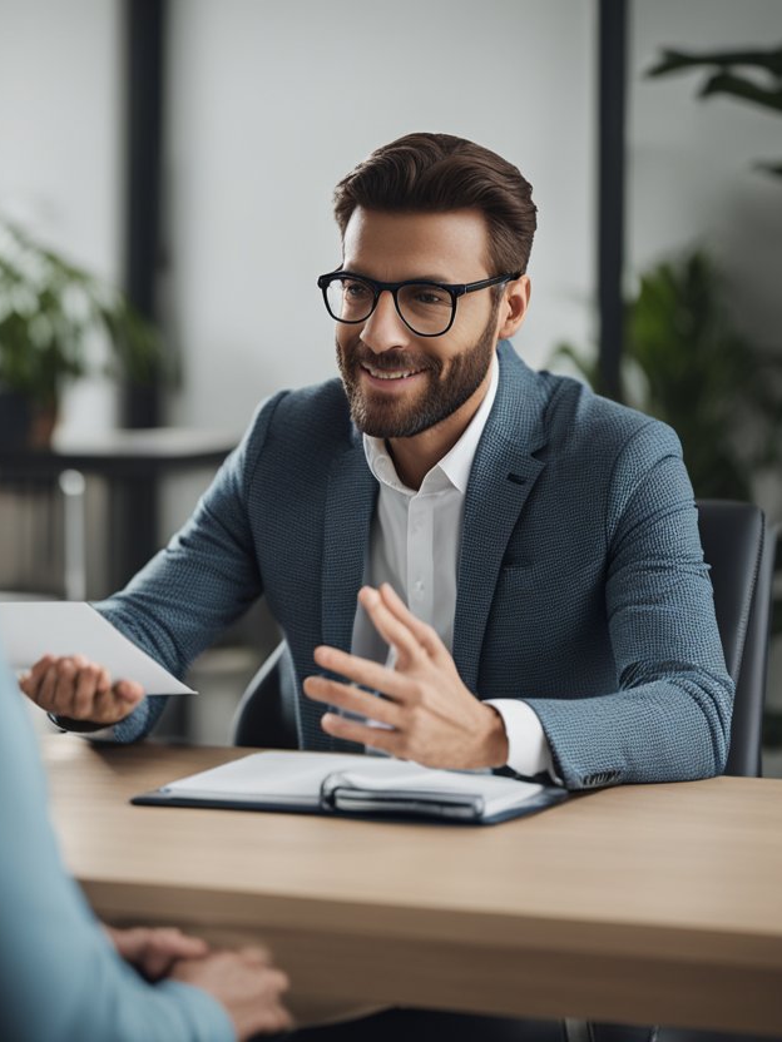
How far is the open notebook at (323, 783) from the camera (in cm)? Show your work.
Opposite edges: (189, 777), (563, 799)
True span ≈ 27.7 cm
Span in pixels = √((563 - 189)² + (799 - 777)²) = 375 px
Focal length ≈ 3690 px
Depth = focal length · true span / span in pixels = 3690 · 27.7 / 375 = 272.6 cm
